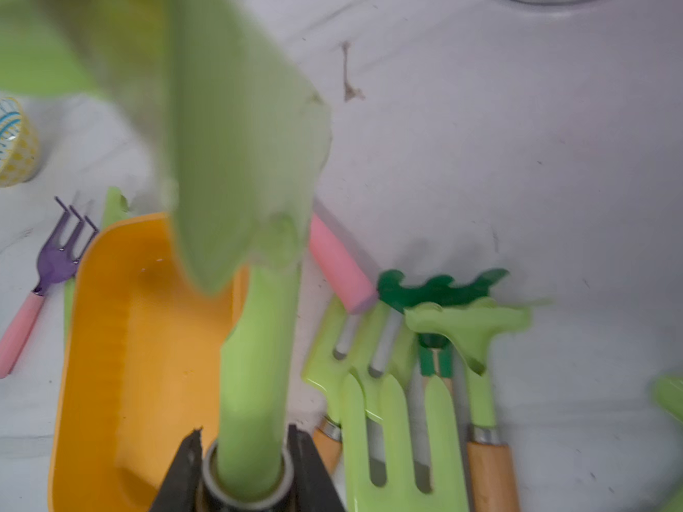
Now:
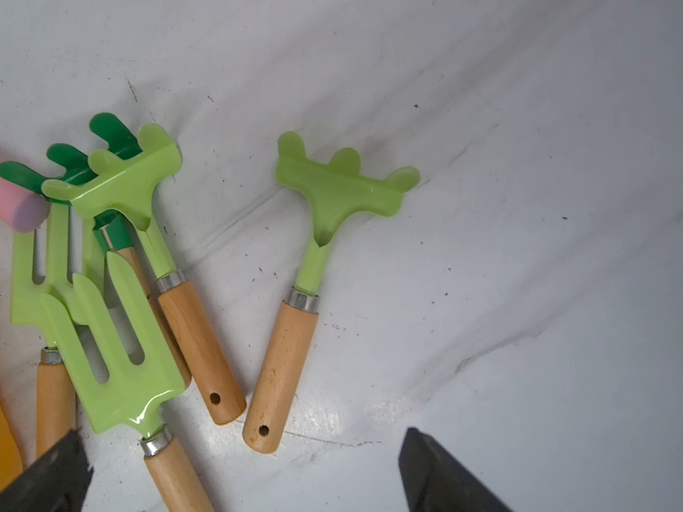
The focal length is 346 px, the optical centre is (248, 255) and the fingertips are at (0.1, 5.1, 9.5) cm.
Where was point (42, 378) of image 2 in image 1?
[315, 441]
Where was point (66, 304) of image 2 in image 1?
[364, 393]
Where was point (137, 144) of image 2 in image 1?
[487, 289]
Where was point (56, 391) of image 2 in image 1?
[327, 462]
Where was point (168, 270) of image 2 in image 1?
[489, 424]
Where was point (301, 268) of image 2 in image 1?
[663, 508]
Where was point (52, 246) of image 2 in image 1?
[364, 334]
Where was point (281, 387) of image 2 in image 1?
out of view
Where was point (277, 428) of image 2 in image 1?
out of view
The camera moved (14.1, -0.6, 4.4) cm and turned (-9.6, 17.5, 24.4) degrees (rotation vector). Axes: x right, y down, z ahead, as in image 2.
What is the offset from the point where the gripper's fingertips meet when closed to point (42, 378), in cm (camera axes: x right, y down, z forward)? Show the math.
In image 1: (315, 441)
Lens distortion: small
Corrected for the turn = (315, 441) rotated by (9.6, -17.5, -24.4) degrees = (263, 350)
Parallax in x = 263 - 42 = 221 px
Pixels from centre = 263 - 248 = 15 px
Depth = (focal length × move right - pixels from centre × move ahead) / parallax = (346 × 14.1 - 15 × 4.4) / 221 = (4878.6 - 66) / 221 = 4812.6 / 221 = 21.8 cm
Right of the camera ≈ -12.9 cm
Down from the camera ≈ 7.2 cm
From the fingertips = (right, down, depth) - fingertips = (-12.9, 7.2, 21.8) - (0.1, 5.1, 9.5) = (-13.0, 2.1, 12.3) cm
Between the fingers? no
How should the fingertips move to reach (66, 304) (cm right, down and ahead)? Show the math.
In image 1: (364, 393)
Lens distortion: small
Corrected for the turn = (364, 393) rotated by (9.6, -17.5, -24.4) degrees = (284, 292)
Parallax in x = 284 - 66 = 218 px
Pixels from centre = 284 - 248 = 36 px
Depth = (focal length × move right - pixels from centre × move ahead) / parallax = (346 × 14.1 - 36 × 4.4) / 218 = (4878.6 - 158.4) / 218 = 4720.2 / 218 = 21.7 cm
Right of the camera ≈ -11.4 cm
Down from the camera ≈ 2.9 cm
From the fingertips = (right, down, depth) - fingertips = (-11.4, 2.9, 21.7) - (0.1, 5.1, 9.5) = (-11.5, -2.2, 12.2) cm
Between the fingers? no
